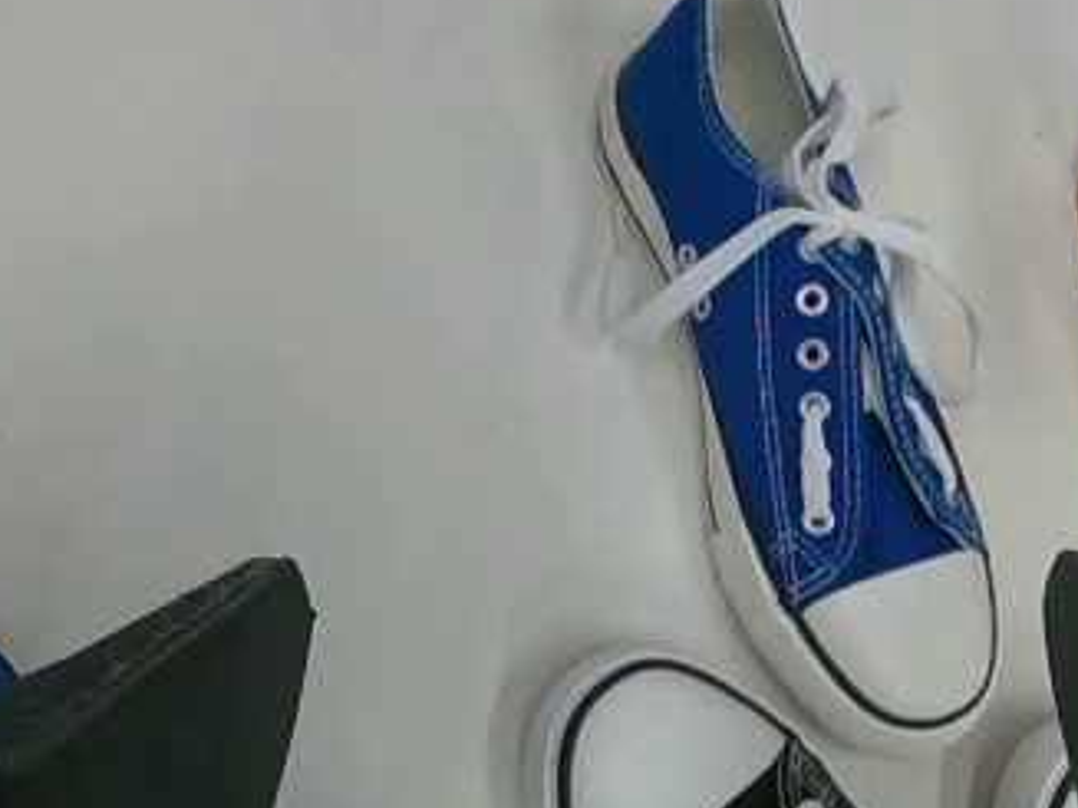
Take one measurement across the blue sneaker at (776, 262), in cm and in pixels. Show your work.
True size: about 24.1 cm
Endpoints: (680, 2), (952, 738)
Size in the image = sqrt((952 - 680)^2 + (738 - 2)^2) = 785 px
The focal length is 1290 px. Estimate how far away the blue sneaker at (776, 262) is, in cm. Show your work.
Depth = focal length * true size / size in the image = 1290 * 24.1 / 785 = 39.6 cm
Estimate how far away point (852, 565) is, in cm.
38.4
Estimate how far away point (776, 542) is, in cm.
38.8
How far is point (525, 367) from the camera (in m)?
0.414
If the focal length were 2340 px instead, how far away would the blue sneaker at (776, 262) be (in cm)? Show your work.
Depth = focal length * true size / size in the image = 2340 * 24.1 / 785 = 71.8 cm
